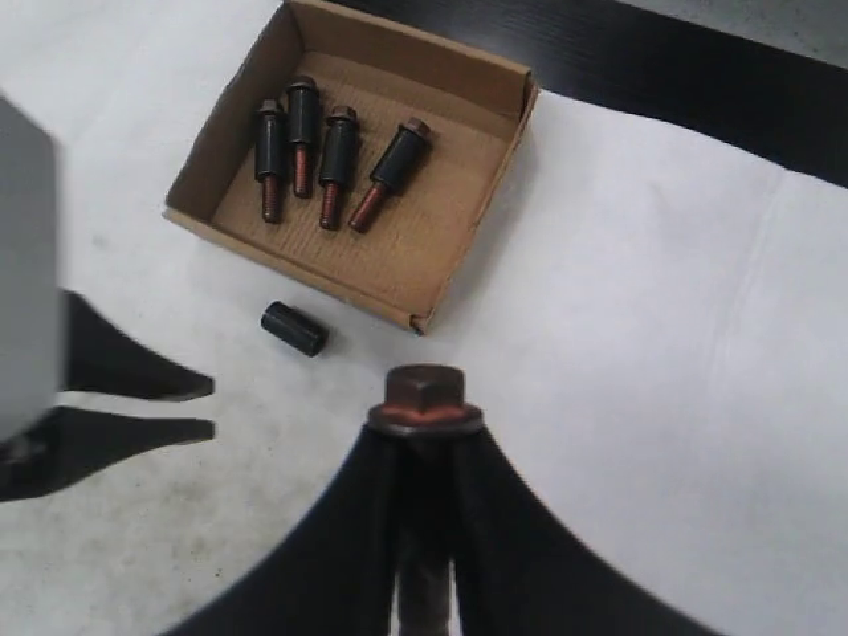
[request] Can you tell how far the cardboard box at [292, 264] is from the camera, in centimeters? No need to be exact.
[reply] 34
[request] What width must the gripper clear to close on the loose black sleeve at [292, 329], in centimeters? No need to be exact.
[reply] 2
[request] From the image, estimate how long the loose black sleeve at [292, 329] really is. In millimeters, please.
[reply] 38
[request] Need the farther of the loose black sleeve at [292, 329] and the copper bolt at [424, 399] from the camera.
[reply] loose black sleeve
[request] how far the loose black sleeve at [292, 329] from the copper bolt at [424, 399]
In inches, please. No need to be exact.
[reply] 10
